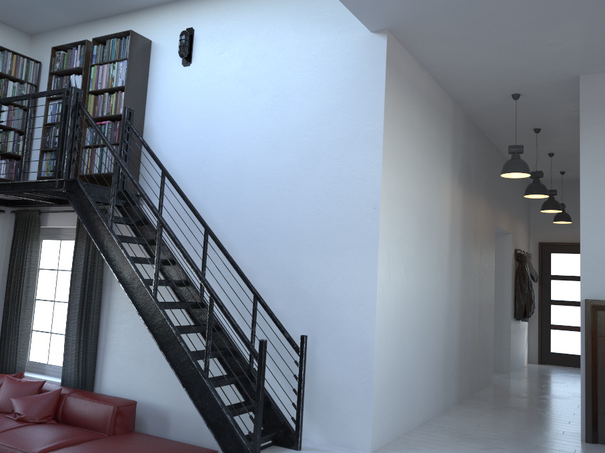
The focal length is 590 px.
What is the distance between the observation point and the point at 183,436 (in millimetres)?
5314

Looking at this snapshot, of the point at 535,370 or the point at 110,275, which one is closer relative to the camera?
the point at 110,275

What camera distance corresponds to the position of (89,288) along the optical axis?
596cm

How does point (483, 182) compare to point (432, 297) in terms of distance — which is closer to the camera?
point (432, 297)

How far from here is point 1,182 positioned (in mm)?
5485

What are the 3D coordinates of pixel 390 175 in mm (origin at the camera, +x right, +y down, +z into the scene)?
(719, -417, 4808)

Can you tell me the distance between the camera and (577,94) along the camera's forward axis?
6031 mm

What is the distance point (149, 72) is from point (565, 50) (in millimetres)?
3960

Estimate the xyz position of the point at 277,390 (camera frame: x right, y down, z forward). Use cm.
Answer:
(-20, 134, 489)

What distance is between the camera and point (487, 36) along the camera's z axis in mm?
4781

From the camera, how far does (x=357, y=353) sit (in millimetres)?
4581

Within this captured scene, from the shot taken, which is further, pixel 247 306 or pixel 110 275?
pixel 110 275

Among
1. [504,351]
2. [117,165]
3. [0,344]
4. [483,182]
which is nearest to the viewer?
[117,165]

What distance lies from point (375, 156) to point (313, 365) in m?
1.74

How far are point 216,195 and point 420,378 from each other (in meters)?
2.51

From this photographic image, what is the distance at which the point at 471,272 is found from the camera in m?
7.11

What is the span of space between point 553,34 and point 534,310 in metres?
6.28

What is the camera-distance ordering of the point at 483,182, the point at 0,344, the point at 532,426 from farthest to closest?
the point at 483,182 > the point at 0,344 > the point at 532,426

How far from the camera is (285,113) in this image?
16.9 feet

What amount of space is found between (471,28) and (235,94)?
7.07 ft

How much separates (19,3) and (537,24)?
5187 millimetres

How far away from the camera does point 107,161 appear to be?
5.81 m

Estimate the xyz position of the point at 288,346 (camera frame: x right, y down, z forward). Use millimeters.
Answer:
(-115, 987, 4888)
